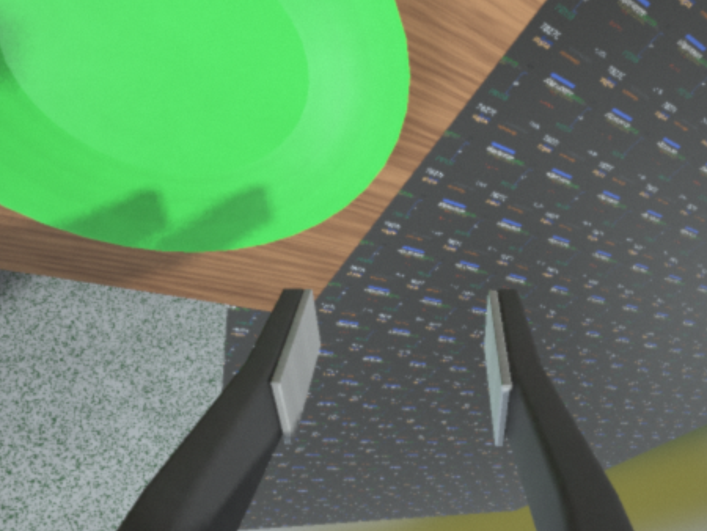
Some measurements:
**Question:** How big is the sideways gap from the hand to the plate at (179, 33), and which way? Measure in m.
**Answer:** Left: 0.12 meters.

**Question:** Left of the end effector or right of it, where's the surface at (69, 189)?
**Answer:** Left.

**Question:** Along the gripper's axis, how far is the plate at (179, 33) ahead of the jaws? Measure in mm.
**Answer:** 154 millimeters.

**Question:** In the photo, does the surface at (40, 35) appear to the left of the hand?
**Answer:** Yep.

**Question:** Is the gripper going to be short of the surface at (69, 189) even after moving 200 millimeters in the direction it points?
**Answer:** Nope.

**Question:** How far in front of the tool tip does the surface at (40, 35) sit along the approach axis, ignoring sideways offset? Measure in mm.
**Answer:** 141 millimeters.

